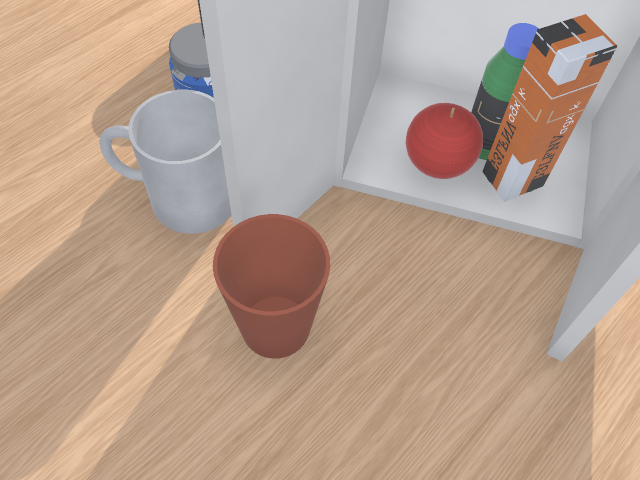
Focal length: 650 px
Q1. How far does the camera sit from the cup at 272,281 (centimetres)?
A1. Looks like 54.7 cm.

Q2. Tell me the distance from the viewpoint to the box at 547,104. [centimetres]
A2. The depth is 50.6 cm.

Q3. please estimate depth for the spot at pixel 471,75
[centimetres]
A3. Close to 67.1 cm.

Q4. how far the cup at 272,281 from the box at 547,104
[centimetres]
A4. ~26.1 cm

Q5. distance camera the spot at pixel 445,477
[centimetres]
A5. It's 49.2 cm away.

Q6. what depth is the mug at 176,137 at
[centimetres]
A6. I'd say 60.2 cm.

